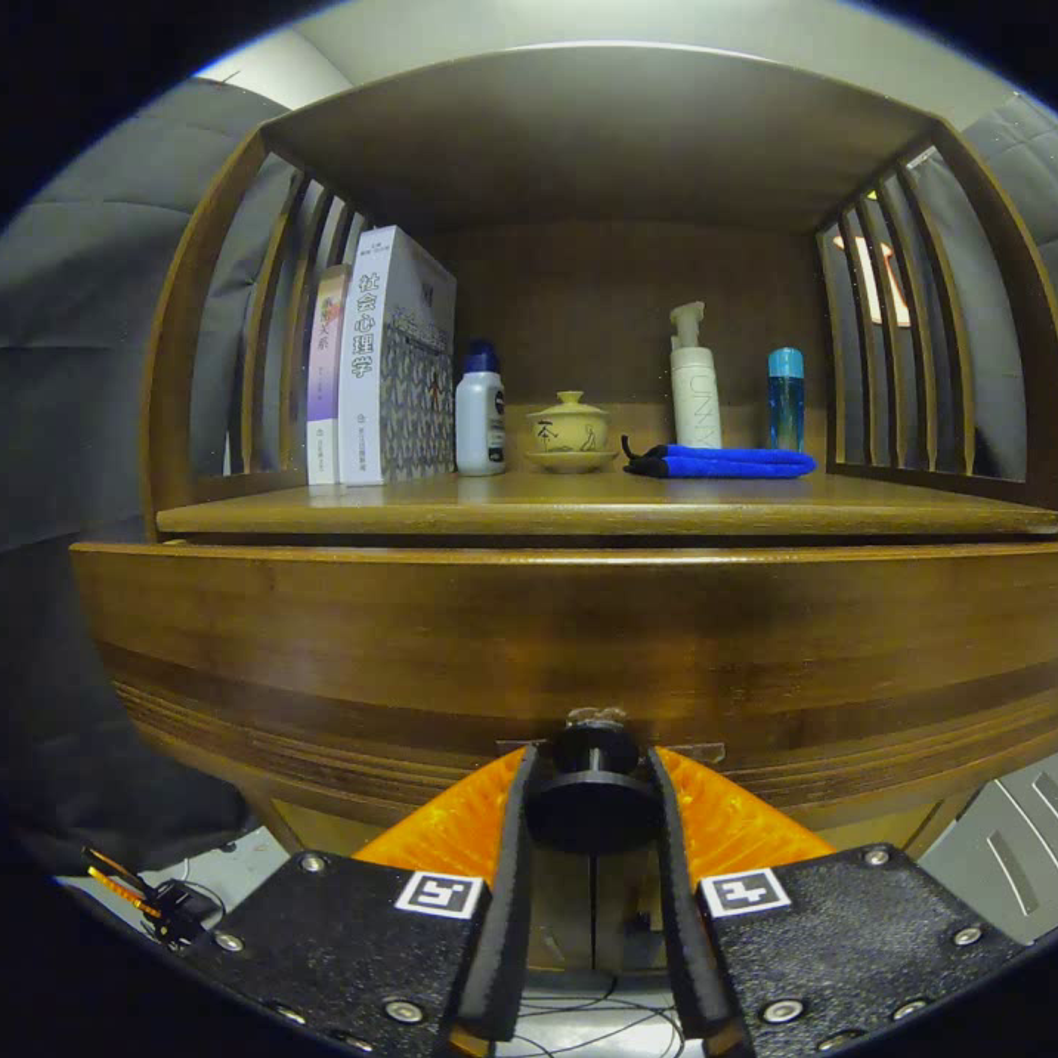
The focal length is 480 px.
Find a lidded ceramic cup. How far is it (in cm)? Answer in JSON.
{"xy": [571, 430], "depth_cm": 40.0}
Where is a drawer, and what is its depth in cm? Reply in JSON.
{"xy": [606, 650], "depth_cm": 13.8}
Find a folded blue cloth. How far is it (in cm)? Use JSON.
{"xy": [721, 463], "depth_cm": 35.5}
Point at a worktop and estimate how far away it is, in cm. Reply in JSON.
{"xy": [606, 509], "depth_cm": 18.6}
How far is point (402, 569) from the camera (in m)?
0.137
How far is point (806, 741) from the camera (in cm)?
14.0
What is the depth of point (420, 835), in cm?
8.5
